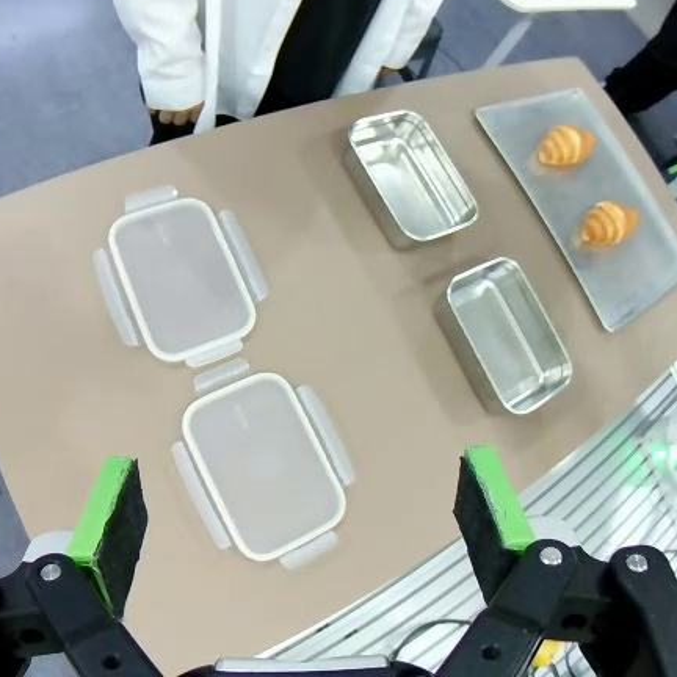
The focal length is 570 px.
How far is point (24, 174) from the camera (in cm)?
154.5
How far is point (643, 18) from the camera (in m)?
2.898
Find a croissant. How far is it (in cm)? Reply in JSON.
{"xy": [568, 144], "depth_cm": 83.3}
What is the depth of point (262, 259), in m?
0.675
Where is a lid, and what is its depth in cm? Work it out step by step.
Location: (271, 481)
Edge pixels: (224, 388), (303, 545)
Size in pixels = sqrt((303 - 224)^2 + (545 - 388)^2) = 176 px
Physical size: about 19.1 cm
Depth = focal length * physical size / size in pixels = 570 * 19.1 / 176 = 61.9 cm
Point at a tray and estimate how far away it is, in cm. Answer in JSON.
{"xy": [622, 278], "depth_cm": 82.4}
